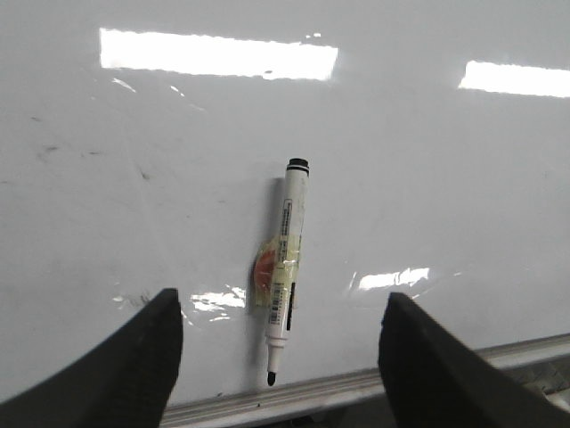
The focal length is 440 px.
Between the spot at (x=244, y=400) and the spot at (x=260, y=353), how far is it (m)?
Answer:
0.028 metres
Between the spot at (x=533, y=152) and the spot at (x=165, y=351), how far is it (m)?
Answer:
0.416 metres
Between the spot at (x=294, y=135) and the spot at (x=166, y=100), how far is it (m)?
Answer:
0.089 metres
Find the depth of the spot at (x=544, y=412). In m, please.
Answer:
0.067 metres
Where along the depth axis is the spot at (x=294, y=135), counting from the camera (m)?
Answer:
0.309 metres
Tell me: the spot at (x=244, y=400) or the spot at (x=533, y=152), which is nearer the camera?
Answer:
The spot at (x=244, y=400)
